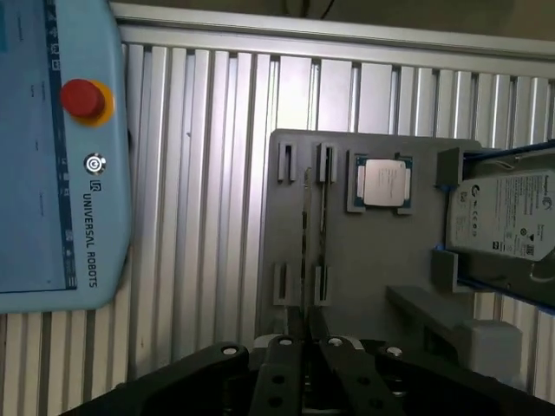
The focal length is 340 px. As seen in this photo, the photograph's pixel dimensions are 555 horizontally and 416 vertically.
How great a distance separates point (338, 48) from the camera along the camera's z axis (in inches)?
12.97

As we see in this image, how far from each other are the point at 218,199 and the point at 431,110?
229mm

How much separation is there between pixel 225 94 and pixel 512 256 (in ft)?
0.90

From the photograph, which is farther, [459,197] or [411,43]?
[411,43]

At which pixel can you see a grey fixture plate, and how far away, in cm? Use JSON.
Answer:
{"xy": [364, 261], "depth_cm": 32.4}

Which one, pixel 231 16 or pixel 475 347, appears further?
pixel 231 16

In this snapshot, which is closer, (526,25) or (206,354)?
(206,354)

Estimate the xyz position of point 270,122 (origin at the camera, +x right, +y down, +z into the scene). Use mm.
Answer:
(-6, -86, 328)

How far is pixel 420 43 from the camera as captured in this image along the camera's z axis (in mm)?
332

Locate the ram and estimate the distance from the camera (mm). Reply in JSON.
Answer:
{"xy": [323, 217], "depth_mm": 315}

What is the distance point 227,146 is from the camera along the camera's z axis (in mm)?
327

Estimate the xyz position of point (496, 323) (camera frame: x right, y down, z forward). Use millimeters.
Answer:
(127, 65, 196)

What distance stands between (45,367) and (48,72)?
10.47 inches

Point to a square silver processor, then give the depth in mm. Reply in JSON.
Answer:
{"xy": [383, 182], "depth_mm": 311}

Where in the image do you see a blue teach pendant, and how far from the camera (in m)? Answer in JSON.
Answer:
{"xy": [52, 147], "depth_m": 0.280}

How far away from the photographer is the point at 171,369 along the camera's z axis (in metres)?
0.09

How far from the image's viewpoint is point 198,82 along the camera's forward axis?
12.70 inches

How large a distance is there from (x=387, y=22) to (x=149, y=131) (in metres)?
1.13

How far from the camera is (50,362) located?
31.6cm

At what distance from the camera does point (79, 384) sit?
317mm

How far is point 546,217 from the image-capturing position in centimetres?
21.5
